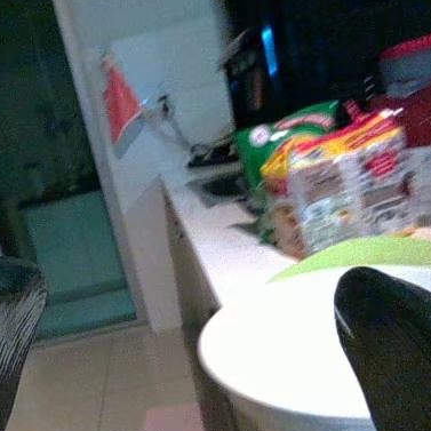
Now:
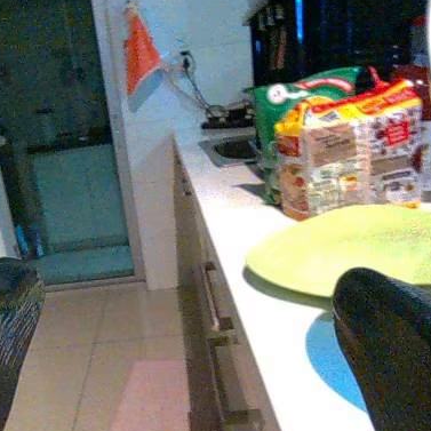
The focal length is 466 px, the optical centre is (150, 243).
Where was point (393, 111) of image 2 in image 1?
[375, 143]
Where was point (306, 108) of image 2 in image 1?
[290, 148]
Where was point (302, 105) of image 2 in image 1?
[285, 146]
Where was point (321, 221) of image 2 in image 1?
[320, 258]
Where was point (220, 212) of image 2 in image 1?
[217, 256]
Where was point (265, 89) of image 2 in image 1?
[247, 132]
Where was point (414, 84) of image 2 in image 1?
[391, 115]
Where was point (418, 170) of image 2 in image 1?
[409, 197]
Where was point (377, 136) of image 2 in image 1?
[364, 169]
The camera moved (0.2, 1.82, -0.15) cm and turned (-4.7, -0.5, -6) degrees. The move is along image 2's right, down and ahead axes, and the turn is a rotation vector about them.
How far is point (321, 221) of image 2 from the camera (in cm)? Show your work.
Match in image 1: (320, 258)
Lens distortion: small
Corrected for the turn = (320, 258) rotated by (4.7, 0.5, 6) degrees = (324, 238)
Parallax in y = 238 - 221 = 17 px
Pixels from centre = 238 - 243 = -5 px
Depth = (focal length * move down - pixels from centre * move ahead) / parallax = (466 * 1.82 - (-5) * (-0.15)) / 17 = (848.12 - 0.75) / 17 = 847.37 / 17 = 49.8 cm
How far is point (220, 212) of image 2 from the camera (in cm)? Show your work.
Match in image 1: (217, 256)
Lens distortion: small
Corrected for the turn = (217, 256) rotated by (4.7, 0.5, 6) degrees = (221, 225)
Parallax in y = 225 - 212 = 13 px
Pixels from centre = 225 - 243 = -18 px
Depth = (focal length * move down - pixels from centre * move ahead) / parallax = (466 * 1.82 - (-18) * (-0.15)) / 13 = (848.12 - 2.7) / 13 = 845.42 / 13 = 65.0 cm
